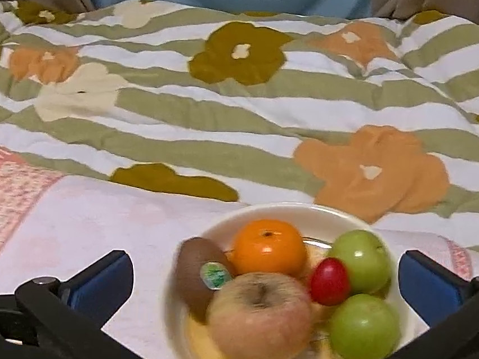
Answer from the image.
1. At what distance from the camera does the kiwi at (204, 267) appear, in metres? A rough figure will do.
0.31
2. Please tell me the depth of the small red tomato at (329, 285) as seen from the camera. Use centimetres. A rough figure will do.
28
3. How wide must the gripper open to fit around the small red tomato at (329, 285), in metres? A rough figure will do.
0.03
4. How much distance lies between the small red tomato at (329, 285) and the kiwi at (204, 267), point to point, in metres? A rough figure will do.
0.09
